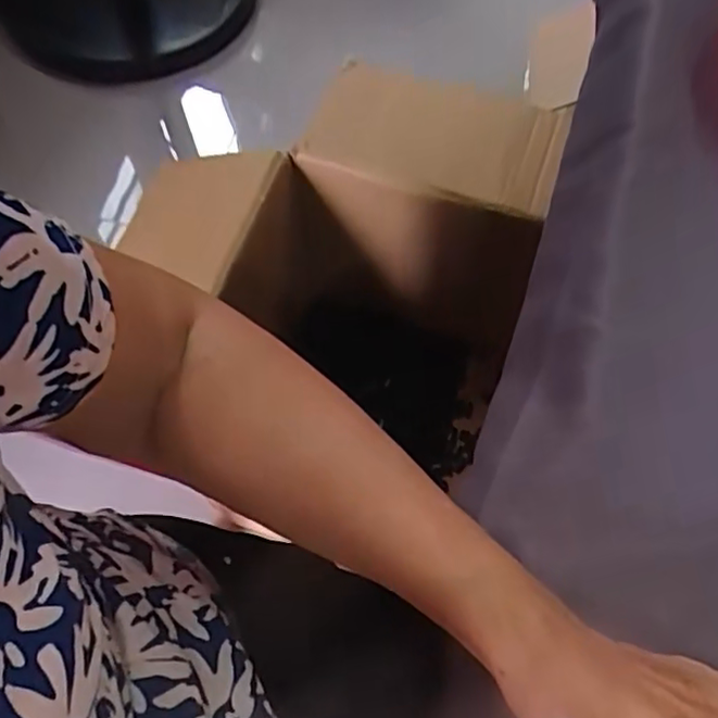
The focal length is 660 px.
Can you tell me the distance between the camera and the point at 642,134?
0.413 meters

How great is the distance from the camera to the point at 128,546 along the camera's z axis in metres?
0.364

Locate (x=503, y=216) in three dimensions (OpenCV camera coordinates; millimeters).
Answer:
(155, -149, 711)

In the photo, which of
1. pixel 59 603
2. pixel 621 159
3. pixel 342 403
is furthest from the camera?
pixel 621 159

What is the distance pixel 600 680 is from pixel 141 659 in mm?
197

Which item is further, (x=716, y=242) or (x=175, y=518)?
(x=175, y=518)

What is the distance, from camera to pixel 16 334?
23.9 cm

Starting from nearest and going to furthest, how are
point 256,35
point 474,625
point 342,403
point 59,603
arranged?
point 59,603, point 474,625, point 342,403, point 256,35

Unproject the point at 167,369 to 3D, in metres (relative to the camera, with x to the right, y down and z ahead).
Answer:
(-0.080, 0.006, 0.293)

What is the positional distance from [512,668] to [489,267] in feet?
1.976

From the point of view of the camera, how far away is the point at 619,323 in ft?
1.180

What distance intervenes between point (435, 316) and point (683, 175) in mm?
505

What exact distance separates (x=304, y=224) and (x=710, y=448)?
579mm

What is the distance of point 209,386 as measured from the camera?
11.98 inches

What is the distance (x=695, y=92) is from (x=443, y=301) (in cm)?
43.5

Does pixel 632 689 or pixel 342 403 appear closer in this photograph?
pixel 632 689

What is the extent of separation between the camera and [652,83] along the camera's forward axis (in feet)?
1.492

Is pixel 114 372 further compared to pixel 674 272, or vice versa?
pixel 674 272

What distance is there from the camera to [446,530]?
268 mm

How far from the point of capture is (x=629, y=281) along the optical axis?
0.369m

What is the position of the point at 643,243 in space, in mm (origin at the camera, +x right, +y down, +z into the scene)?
(162, -65, 372)

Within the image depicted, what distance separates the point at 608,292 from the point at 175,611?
0.952 feet

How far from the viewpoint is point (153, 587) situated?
0.348m
